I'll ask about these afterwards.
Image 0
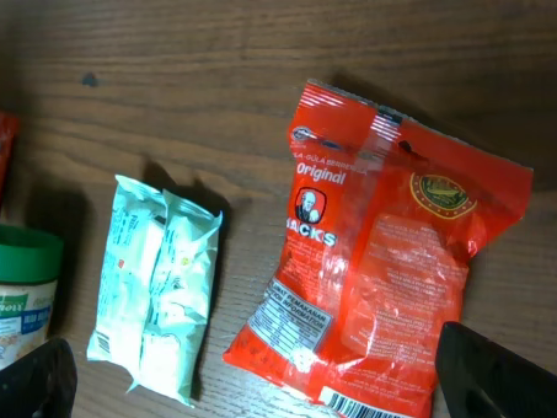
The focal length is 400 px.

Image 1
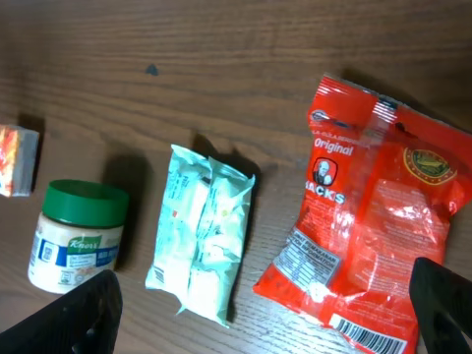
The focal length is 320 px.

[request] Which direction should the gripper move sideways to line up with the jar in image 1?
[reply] Left.
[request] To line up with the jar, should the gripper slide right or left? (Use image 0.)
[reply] Left.
